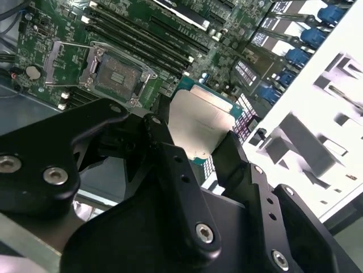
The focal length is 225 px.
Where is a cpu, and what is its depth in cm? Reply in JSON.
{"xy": [199, 119], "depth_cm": 14.3}
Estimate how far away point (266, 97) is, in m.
0.22
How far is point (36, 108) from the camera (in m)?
0.34
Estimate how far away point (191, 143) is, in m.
0.15
